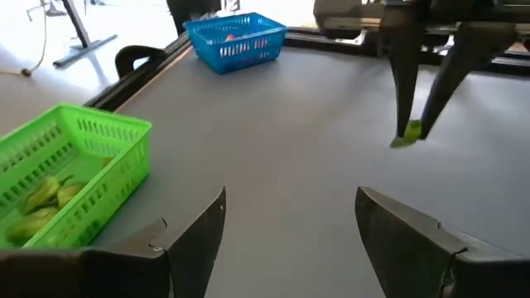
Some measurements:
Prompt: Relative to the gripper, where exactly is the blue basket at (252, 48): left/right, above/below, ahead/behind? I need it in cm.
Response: 3.6 left / 6.5 up / 38.3 forward

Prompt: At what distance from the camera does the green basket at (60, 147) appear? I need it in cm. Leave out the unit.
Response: 27.7

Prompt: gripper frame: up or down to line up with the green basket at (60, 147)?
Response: down

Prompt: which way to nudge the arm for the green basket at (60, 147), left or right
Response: left

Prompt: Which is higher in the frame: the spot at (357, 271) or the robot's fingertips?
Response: the robot's fingertips

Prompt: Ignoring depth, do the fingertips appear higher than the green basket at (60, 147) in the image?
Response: no

